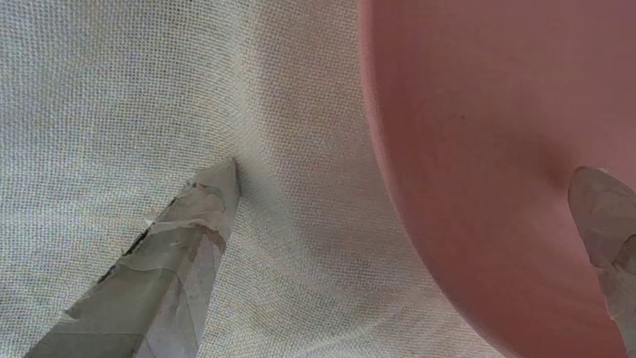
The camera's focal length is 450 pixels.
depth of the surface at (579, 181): 0.11 meters
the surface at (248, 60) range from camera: 0.12 meters
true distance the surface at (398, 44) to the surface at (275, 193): 0.05 meters
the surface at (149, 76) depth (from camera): 0.12 meters
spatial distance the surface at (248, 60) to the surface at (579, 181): 0.09 meters
